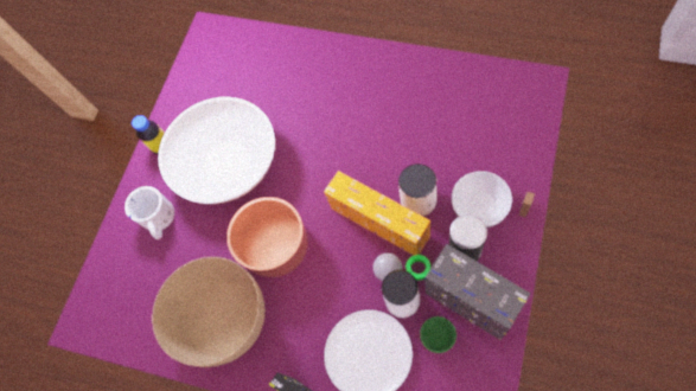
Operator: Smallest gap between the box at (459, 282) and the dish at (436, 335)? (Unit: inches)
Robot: 1.0 inches
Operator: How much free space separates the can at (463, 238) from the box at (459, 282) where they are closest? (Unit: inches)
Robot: 0.5 inches
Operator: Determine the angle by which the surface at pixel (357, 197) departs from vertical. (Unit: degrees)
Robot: 90°
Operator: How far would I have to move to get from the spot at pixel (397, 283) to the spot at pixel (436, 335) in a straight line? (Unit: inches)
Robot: 6.2 inches
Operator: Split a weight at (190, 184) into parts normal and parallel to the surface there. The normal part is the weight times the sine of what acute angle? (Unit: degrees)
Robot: 51°
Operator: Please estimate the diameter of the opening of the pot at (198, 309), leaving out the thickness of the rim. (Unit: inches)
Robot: 7.9 inches
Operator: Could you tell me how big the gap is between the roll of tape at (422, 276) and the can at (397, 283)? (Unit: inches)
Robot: 0.6 inches
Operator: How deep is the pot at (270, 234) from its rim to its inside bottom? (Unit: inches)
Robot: 2.8 inches
